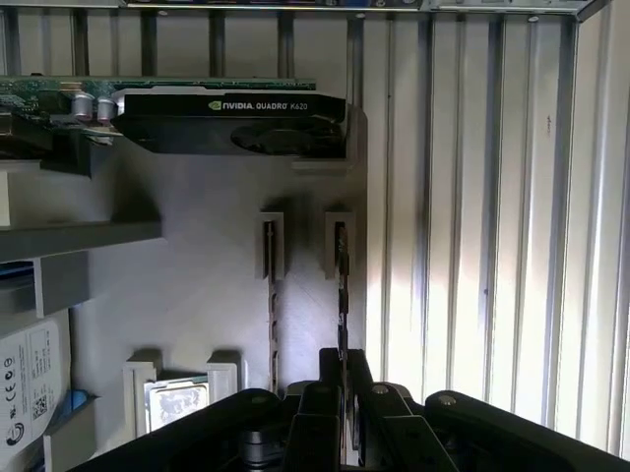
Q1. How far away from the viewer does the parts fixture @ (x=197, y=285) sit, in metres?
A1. 0.223 metres

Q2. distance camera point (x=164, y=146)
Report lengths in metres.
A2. 0.181 metres

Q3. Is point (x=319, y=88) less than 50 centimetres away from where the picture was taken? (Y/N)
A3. Y

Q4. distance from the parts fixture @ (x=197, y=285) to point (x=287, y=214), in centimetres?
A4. 6.6 centimetres

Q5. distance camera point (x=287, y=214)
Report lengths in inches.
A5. 8.6 inches

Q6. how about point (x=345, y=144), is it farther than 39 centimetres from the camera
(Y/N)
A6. N

